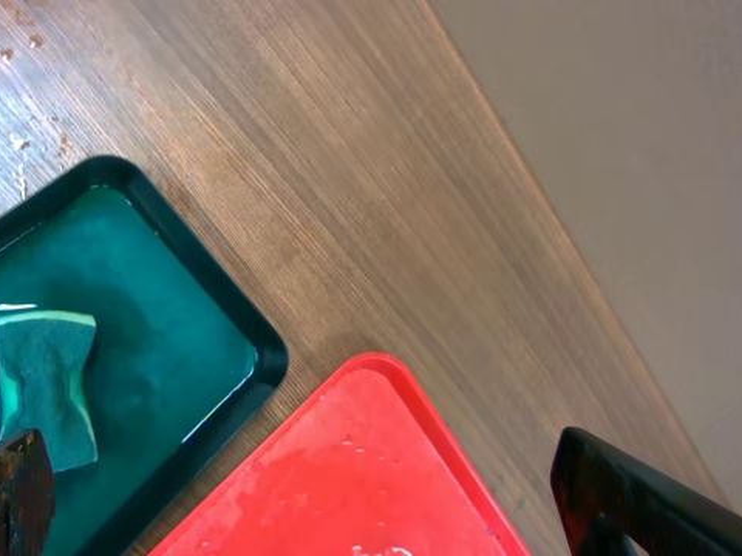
To get the red tray at (359, 484) straight ahead of the gripper, up or down in its camera view?
For pointing at the red tray at (359, 484), the required shift in the wrist image is down.

What left-right shift would put the TCP in line with the red tray at (359, 484)? Measure in centimetres.
Lining my fingers up with the red tray at (359, 484) takes a sideways move of 4 cm right.

How far are the tips of the gripper jaws from the black tray at (105, 170)? Measure in centimetres.
Distance from the fingertips to the black tray at (105, 170): 28 cm.

How big is the sideways gap from the hand to the green sponge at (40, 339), and which way? Measure in centimetres.
Lining my fingers up with the green sponge takes a sideways move of 15 cm left.

